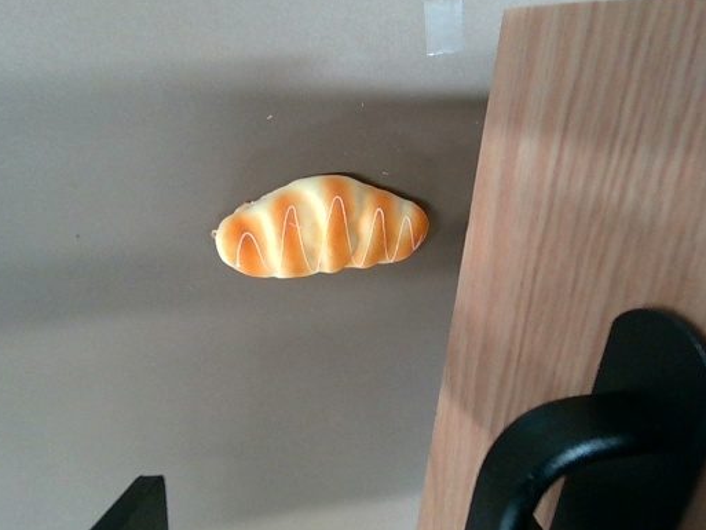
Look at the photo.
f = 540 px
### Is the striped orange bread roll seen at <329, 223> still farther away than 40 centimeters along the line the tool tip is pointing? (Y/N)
N

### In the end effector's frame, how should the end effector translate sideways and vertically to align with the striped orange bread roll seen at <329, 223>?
0.5 centimeters left, 6.3 centimeters up

